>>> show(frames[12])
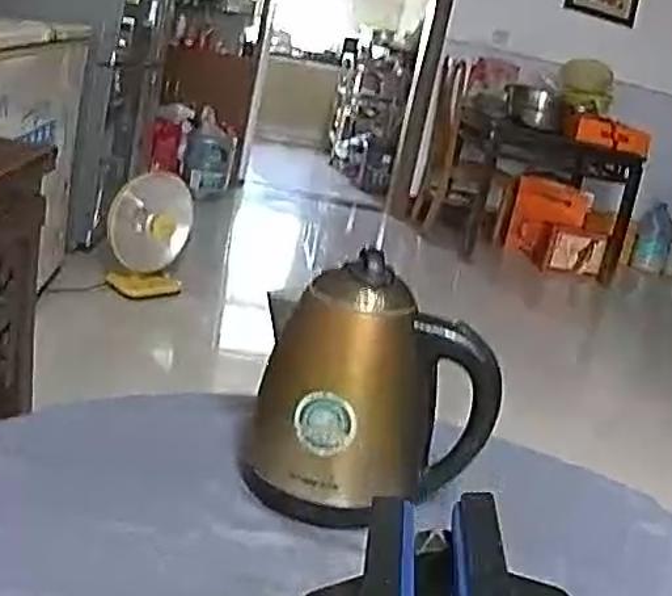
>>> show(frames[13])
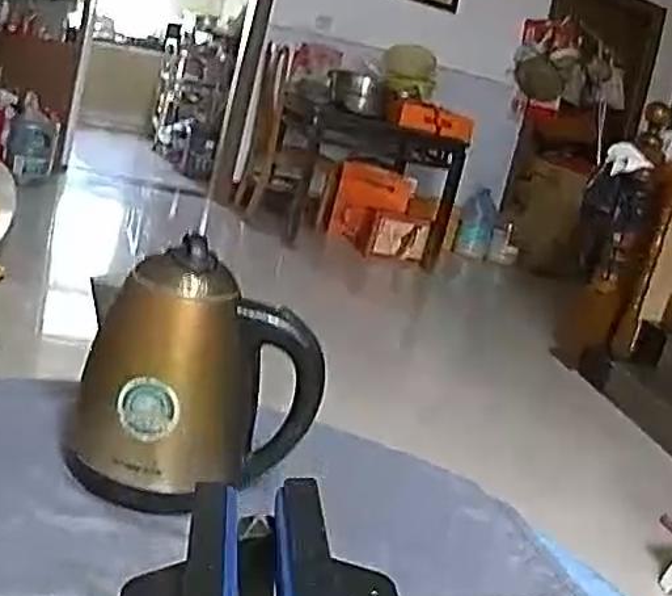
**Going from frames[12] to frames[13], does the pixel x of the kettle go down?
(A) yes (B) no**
A

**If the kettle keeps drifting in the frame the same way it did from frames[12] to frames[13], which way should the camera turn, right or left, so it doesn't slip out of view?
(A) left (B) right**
A

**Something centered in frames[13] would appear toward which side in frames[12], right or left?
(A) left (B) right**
B

